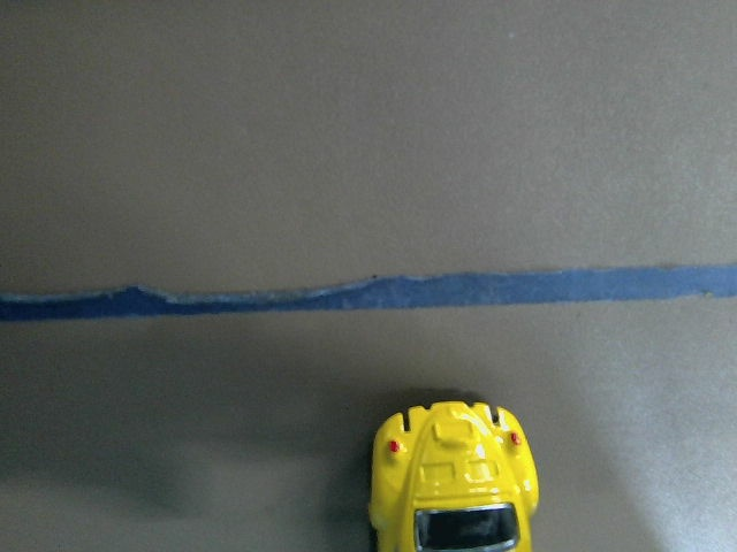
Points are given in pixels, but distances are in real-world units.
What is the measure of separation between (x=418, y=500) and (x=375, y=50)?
11.0 centimetres

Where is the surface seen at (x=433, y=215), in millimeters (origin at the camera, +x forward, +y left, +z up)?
(140, -17, 15)

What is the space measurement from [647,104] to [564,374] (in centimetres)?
7.8

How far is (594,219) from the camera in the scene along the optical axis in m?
0.143

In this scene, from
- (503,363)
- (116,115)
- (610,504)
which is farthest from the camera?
(610,504)

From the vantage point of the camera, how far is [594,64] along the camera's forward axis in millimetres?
129

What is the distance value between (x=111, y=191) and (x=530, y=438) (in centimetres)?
13.9

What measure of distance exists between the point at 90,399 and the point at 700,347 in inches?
7.05

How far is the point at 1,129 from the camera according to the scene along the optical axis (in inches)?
4.98

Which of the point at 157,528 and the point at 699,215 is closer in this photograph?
the point at 699,215

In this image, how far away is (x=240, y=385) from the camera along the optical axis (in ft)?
0.503

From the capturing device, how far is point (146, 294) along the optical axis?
0.143 meters

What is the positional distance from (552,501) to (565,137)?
11.7cm

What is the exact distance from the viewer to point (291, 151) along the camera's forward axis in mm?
132

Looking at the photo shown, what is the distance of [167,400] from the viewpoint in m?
0.154

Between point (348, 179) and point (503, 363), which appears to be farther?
point (503, 363)

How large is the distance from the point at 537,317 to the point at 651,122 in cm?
5.9

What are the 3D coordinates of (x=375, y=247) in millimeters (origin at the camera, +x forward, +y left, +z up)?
(142, -2, 7)

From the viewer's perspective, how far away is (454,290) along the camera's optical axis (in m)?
0.147

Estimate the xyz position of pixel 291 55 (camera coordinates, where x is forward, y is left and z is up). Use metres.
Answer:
(0.125, 0.018, 0.051)

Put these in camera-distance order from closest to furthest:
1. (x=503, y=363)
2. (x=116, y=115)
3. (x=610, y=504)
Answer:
(x=116, y=115) < (x=503, y=363) < (x=610, y=504)

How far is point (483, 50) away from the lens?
4.99 inches

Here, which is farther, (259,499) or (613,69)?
(259,499)
